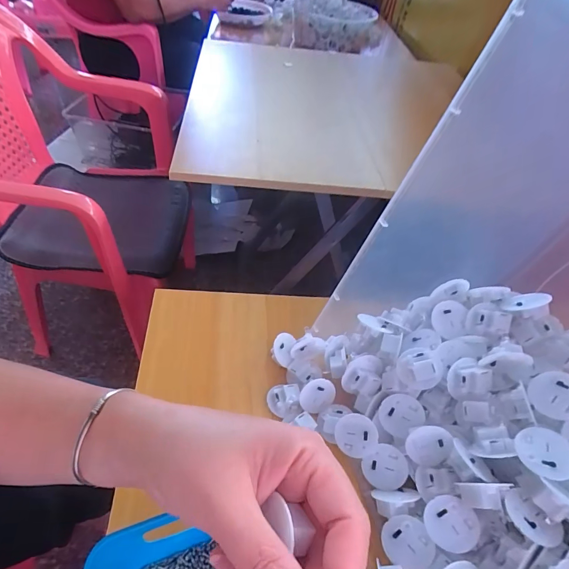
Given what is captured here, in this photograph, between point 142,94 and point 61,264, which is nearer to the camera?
point 61,264

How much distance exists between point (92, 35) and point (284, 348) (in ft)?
5.512

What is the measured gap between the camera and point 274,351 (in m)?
0.338

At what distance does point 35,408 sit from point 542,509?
1.047 feet

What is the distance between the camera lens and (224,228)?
1.257 meters

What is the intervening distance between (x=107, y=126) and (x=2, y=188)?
789mm

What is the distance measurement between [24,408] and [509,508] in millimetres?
315

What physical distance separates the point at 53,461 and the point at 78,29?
1.840 m

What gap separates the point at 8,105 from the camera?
82.9cm

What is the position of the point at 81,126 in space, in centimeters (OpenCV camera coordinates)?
(-67.8, -51.6, 121.3)

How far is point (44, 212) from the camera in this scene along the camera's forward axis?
2.518 feet

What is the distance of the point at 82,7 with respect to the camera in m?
1.554

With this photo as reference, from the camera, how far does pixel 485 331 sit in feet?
1.047

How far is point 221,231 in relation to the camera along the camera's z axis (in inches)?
49.11

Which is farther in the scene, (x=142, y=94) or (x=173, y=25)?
(x=173, y=25)

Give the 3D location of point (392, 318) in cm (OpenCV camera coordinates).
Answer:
(9.5, 3.3, 33.9)

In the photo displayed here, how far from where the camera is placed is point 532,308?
1.035 feet

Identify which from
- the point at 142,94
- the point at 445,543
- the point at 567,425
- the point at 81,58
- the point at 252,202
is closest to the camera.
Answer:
the point at 445,543

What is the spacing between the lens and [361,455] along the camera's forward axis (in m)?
0.280

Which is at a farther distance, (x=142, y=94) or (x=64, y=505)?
(x=142, y=94)

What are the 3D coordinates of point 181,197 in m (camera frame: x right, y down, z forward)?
(-0.239, -0.192, 0.841)

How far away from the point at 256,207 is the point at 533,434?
1.100 m

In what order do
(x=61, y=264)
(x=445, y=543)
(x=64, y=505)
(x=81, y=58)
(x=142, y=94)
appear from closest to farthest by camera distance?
(x=445, y=543)
(x=64, y=505)
(x=61, y=264)
(x=142, y=94)
(x=81, y=58)
